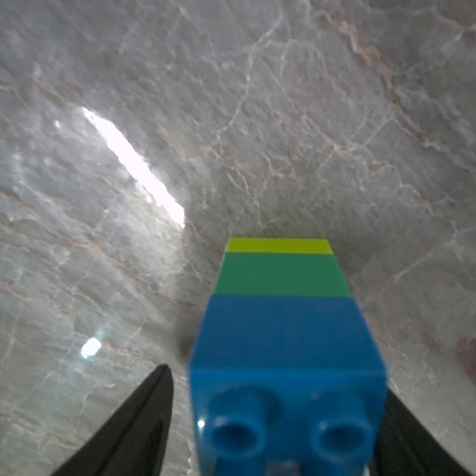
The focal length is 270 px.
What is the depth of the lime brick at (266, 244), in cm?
8.3
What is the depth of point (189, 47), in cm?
6.8
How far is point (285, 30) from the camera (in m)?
0.067
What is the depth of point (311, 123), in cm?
7.5
